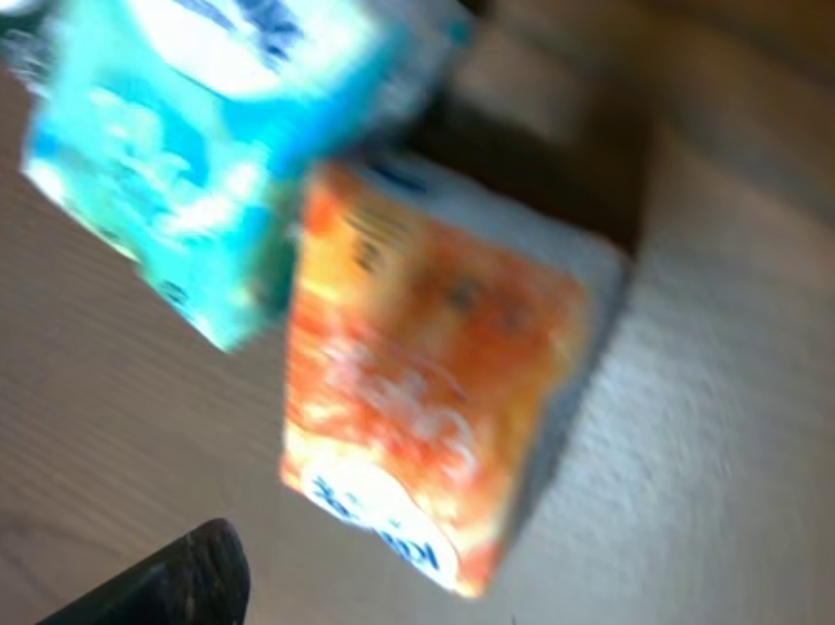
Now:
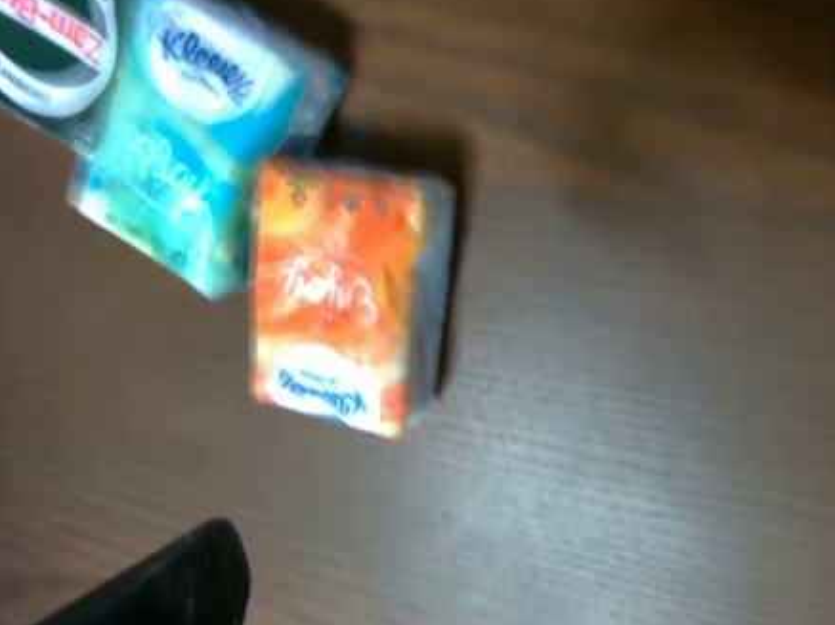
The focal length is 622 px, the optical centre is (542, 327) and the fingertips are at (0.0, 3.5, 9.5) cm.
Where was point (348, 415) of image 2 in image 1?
[411, 559]
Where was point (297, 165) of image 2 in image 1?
[371, 189]
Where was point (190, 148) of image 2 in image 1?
[191, 132]
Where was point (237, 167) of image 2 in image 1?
[269, 181]
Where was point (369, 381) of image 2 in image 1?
[447, 539]
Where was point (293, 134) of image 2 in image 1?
[369, 123]
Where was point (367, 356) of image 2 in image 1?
[450, 511]
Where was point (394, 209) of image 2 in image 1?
[532, 324]
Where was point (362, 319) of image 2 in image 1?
[451, 467]
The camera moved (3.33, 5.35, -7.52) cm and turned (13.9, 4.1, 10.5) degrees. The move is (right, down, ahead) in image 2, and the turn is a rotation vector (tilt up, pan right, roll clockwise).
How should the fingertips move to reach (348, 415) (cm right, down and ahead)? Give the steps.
Same point in image 1: (411, 559)
Lens distortion: small
Corrected for the turn = (411, 559) rotated by (-13.9, -4.1, -10.5) degrees = (409, 787)
Parallax in y = 787 - 415 = 372 px
Pixels from centre = 787 - 327 = 460 px
Depth = (focal length · move down - pixels from centre · move ahead) / parallax = (622 · 5.35 - 460 · (-7.52)) / 372 = (3327.7 - (-3459.2)) / 372 = 6786.9 / 372 = 18.2 cm
Right of the camera = (x - centre x) · depth / focal length = (348 - 542) · 18.2 / 622 = -5.7 cm
Down from the camera = (y - centre y) · depth / focal length = (415 - 327) · 18.2 / 622 = 2.6 cm
From the fingertips = (right, down, depth) - fingertips = (-5.7, 2.6, 18.2) - (0.0, 3.5, 9.5) = (-5.7, -0.9, 8.7) cm
If I closed now, would that point be between the fingertips? no
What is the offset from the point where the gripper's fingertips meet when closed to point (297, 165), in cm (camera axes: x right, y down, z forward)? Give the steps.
Same point in image 1: (371, 189)
Lens distortion: small
Corrected for the turn = (371, 189) rotated by (-13.9, -4.1, -10.5) degrees = (317, 377)
Parallax in y = 377 - 165 = 212 px
Pixels from centre = 377 - 327 = 50 px
Depth = (focal length · move down - pixels from centre · move ahead) / parallax = (622 · 5.35 - 50 · (-7.52)) / 212 = (3327.7 - (-376)) / 212 = 3703.7 / 212 = 17.5 cm
Right of the camera = (x - centre x) · depth / focal length = (297 - 542) · 17.5 / 622 = -6.9 cm
Down from the camera = (y - centre y) · depth / focal length = (165 - 327) · 17.5 / 622 = -4.6 cm
From the fingertips = (right, down, depth) - fingertips = (-6.9, -4.6, 17.5) - (0.0, 3.5, 9.5) = (-6.9, -8.1, 8.0) cm
If I closed now, would that point be between the fingertips? no
